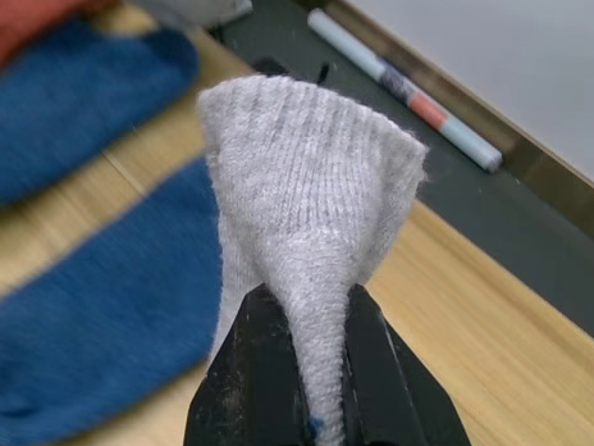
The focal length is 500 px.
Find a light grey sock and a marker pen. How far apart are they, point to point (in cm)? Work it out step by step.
Light grey sock: at (311, 190), depth ≈ 9.3 cm
Marker pen: at (405, 89), depth ≈ 111.6 cm
Difference across the image ≈ 45.1 cm
Depth difference = 111.6 - 9.3 = 102.3 cm
Total distance = √(difference across the image² + depth difference²) = √(45.1² + 102.3²) = 111.8 cm
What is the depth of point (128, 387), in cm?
20.7
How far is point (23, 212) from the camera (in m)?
0.26
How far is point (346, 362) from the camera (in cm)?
6.6
